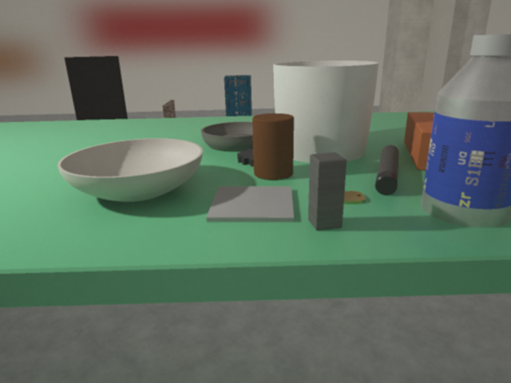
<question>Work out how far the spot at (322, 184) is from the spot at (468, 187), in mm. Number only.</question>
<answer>106</answer>
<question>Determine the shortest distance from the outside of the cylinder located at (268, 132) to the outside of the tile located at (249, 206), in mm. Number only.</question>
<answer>26</answer>
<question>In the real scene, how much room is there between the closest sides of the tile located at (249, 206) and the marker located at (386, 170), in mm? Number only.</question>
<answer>75</answer>
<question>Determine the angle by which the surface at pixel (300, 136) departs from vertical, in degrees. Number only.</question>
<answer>5</answer>
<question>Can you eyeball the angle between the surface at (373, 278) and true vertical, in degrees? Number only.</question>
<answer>0</answer>
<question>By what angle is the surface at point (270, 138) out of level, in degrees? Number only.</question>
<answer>90</answer>
